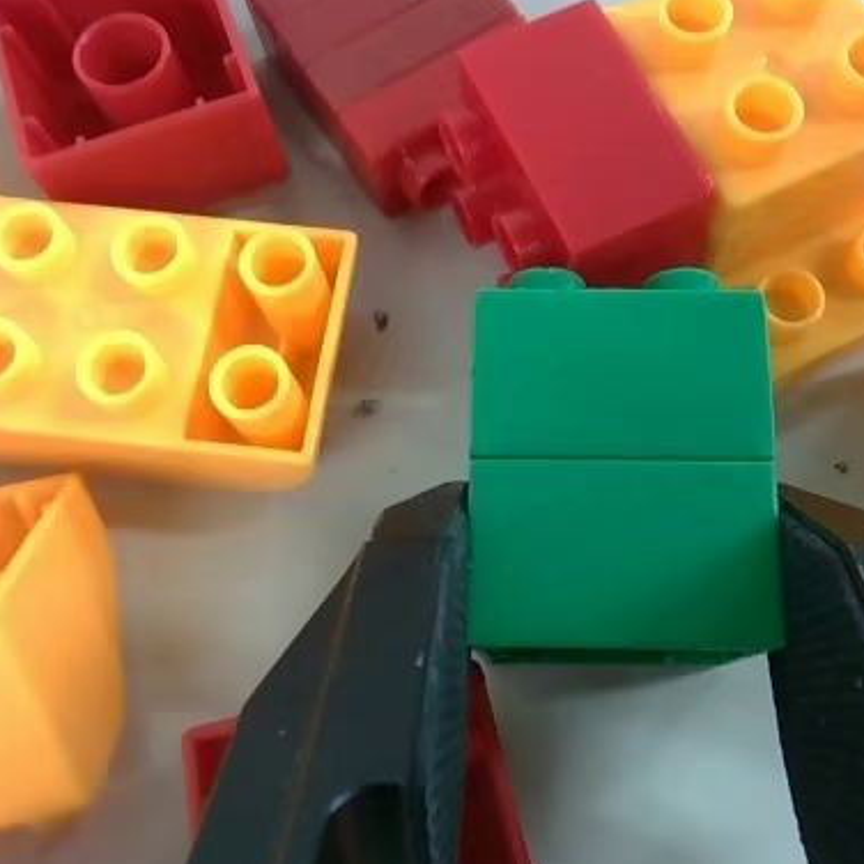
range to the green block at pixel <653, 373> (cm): 9
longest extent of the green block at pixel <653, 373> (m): 0.03
